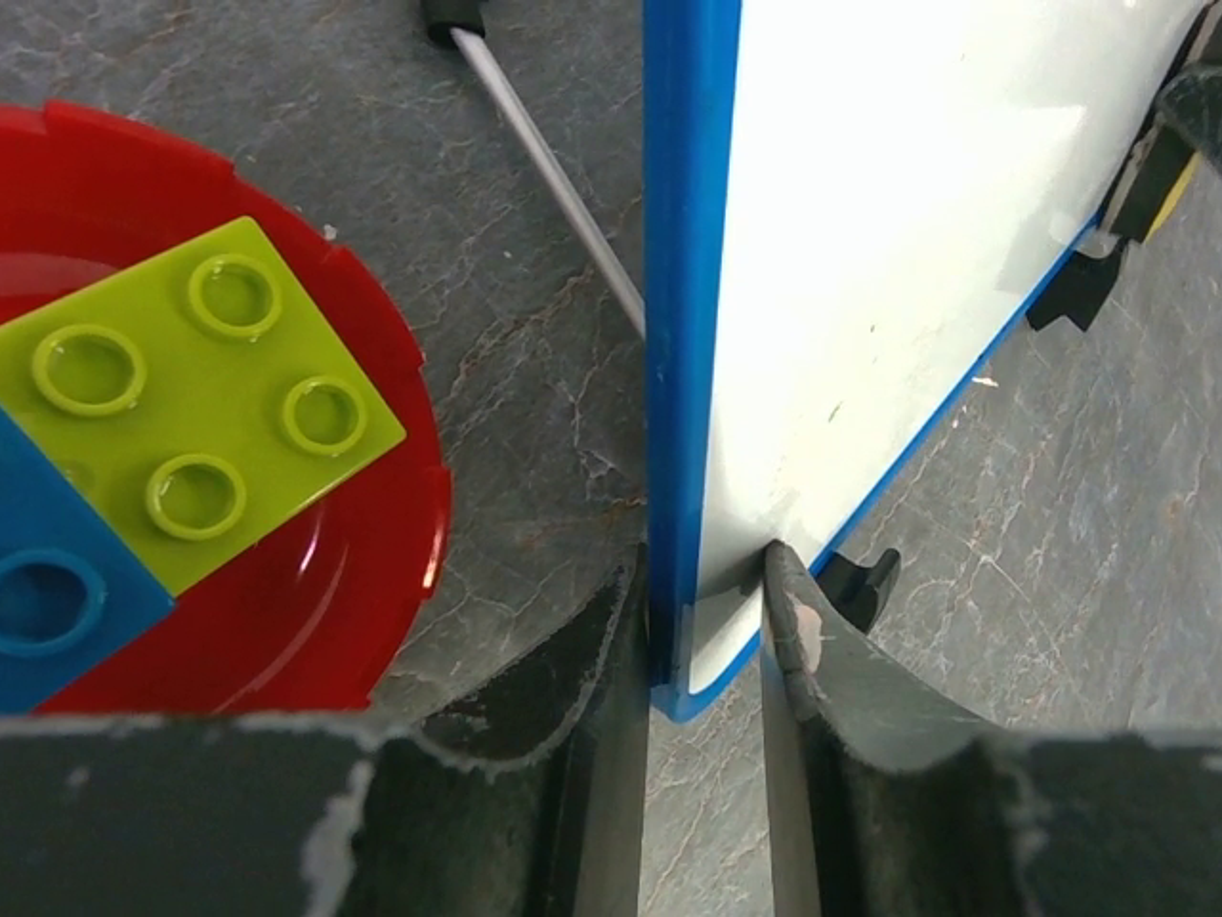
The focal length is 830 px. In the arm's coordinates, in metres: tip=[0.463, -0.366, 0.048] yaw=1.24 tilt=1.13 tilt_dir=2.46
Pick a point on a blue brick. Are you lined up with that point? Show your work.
Blue brick: pixel (25, 591)
Where the gripper would land, going straight down: (606, 565)
Gap right in the image ≈ -0.093 m
Gap up in the image ≈ -0.002 m
Image right, in the arm's axes = (cos(yaw), sin(yaw)) = (cos(1.24), sin(1.24)) = (0.325, 0.946)
Image up, in the arm's axes = (-sin(yaw), cos(yaw)) = (-0.946, 0.325)
Move = gap right × image right + gap up × image up = -0.093 × (0.325, 0.946) + (-0.002) × (-0.946, 0.325) = (-0.028, -0.089) m
New position = tip + move = (0.463, -0.366) + (-0.028, -0.089) = (0.435, -0.455) m
Distance to move = √((-0.028)² + (-0.089)²) = 0.093 m
Lined up (within 0.02 m)? 0.093 ≥ 0.02, so no
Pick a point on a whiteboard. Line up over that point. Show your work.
Whiteboard: pixel (884, 163)
Where the gripper would land, going straight down: (606, 565)
Gap right in the image ≈ -0.014 m, after correcting for the viewing angle (in raw pixels, the point is right of the landing spot)
Gap up in the image ≈ 0.048 m
Image right, in the arm's axes = (cos(yaw), sin(yaw)) = (cos(1.24), sin(1.24)) = (0.325, 0.946)
Image up, in the arm's axes = (-sin(yaw), cos(yaw)) = (-0.946, 0.325)
Move = gap right × image right + gap up × image up = -0.014 × (0.325, 0.946) + 0.048 × (-0.946, 0.325) = (-0.050, 0.002) m
New position = tip + move = (0.463, -0.366) + (-0.050, 0.002) = (0.413, -0.364) m
Distance to move = √((-0.050)² + 0.002²) = 0.050 m
Already lined up (within 0.02 m)? 0.050 ≥ 0.02, so no
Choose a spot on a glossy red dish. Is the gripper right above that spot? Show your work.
Glossy red dish: pixel (46, 195)
Where the gripper would land, going straight down: (606, 565)
Gap right in the image ≈ -0.097 m
Gap up in the image ≈ 0.046 m
Image right, in the arm's axes = (cos(yaw), sin(yaw)) = (cos(1.24), sin(1.24)) = (0.325, 0.946)
Image up, in the arm's axes = (-sin(yaw), cos(yaw)) = (-0.946, 0.325)
Move = gap right × image right + gap up × image up = -0.097 × (0.325, 0.946) + 0.046 × (-0.946, 0.325) = (-0.075, -0.077) m
New position = tip + move = (0.463, -0.366) + (-0.075, -0.077) = (0.388, -0.443) m
Distance to move = √((-0.075)² + (-0.077)²) = 0.107 m
Lined up (within 0.02 m)? 0.107 ≥ 0.02, so no
